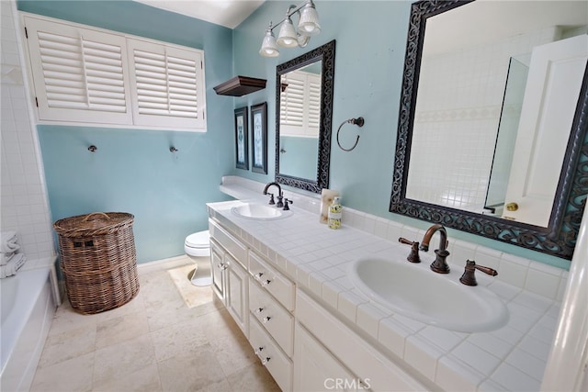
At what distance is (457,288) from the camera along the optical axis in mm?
893

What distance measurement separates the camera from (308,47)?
169cm

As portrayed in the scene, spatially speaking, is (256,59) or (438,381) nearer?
(438,381)

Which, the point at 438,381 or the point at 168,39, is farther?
the point at 168,39

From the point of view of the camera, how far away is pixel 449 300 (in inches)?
36.0

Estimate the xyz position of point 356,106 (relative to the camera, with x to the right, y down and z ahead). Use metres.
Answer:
(0.34, -0.49, 1.42)

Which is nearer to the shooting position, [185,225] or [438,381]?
[438,381]

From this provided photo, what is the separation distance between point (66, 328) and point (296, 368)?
174cm

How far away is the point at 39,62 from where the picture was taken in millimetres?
1881

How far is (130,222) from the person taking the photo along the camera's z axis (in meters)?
2.05

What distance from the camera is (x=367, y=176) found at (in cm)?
141

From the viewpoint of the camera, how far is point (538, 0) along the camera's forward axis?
2.72 feet

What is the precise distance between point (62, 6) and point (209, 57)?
1085 mm

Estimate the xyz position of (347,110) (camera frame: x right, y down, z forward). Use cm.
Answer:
(30, -48, 148)

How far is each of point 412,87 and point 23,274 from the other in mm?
2746

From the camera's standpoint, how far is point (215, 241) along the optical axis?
1.90m

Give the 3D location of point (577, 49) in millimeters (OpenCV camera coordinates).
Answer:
(829, -430, 761)

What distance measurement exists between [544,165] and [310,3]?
4.02 ft

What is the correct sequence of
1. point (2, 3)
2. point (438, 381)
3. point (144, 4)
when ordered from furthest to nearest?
point (144, 4), point (2, 3), point (438, 381)

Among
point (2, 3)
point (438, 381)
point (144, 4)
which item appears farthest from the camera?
point (144, 4)

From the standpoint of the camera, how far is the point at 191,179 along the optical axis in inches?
104

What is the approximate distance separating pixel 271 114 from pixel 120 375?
6.50ft

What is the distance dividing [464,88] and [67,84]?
8.57 ft
